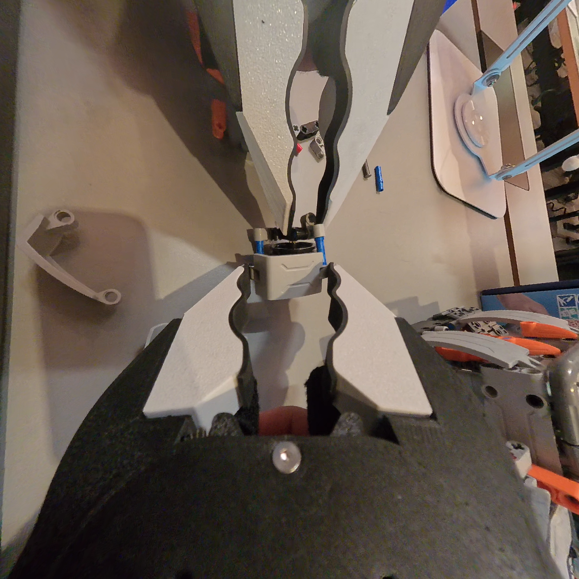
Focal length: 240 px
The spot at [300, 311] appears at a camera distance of 17.7 cm.
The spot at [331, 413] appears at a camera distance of 15.0 cm.
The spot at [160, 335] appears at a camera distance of 8.3 cm.
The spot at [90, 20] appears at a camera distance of 13.5 cm.
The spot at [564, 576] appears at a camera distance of 9.6 cm.
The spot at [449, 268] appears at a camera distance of 27.3 cm.
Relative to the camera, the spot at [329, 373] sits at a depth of 7.2 cm.
